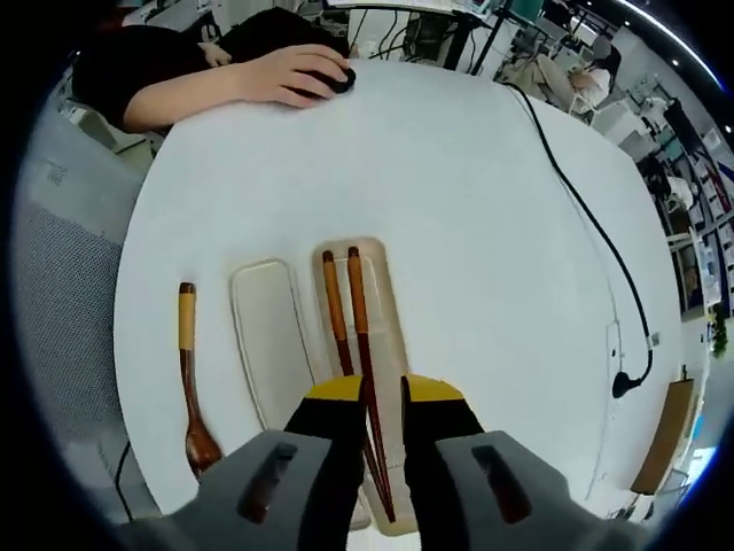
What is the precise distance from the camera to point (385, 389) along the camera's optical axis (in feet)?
0.504

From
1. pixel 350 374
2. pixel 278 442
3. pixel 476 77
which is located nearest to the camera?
pixel 278 442

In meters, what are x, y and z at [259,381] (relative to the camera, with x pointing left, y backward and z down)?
(0.086, -0.145, 0.082)

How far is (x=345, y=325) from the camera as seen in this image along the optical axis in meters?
0.164

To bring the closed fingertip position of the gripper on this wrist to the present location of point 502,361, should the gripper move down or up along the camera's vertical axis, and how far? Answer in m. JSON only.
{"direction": "down", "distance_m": 0.022}

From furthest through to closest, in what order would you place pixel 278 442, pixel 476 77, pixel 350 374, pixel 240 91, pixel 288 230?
pixel 476 77
pixel 240 91
pixel 288 230
pixel 350 374
pixel 278 442

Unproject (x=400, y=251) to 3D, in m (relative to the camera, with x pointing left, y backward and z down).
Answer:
(-0.017, -0.188, -0.012)

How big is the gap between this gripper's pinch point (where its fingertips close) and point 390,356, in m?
0.034

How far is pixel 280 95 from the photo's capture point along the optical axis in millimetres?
209

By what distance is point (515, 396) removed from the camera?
0.537 feet

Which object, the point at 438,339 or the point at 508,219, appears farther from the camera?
the point at 508,219

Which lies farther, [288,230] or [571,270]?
[571,270]

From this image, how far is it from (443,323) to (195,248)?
8.56 inches

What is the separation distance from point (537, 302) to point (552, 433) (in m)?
0.143

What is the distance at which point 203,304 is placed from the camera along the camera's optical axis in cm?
15.5

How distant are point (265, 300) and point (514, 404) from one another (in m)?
0.221

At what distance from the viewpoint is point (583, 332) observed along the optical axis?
19.0 cm

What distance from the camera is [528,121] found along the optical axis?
290mm

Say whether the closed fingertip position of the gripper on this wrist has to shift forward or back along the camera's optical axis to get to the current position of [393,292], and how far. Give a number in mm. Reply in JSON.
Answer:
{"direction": "forward", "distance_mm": 49}

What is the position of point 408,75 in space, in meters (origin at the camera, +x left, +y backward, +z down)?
(-0.044, -0.279, -0.290)

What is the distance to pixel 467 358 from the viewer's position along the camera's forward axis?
170 mm

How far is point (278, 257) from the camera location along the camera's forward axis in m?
0.174

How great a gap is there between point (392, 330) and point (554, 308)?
0.167 m

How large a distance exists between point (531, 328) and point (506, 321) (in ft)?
0.103

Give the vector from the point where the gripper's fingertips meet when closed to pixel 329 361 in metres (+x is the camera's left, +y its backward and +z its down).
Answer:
(0.046, -0.029, 0.009)

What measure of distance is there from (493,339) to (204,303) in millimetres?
236

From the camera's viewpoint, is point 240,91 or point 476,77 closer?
point 240,91
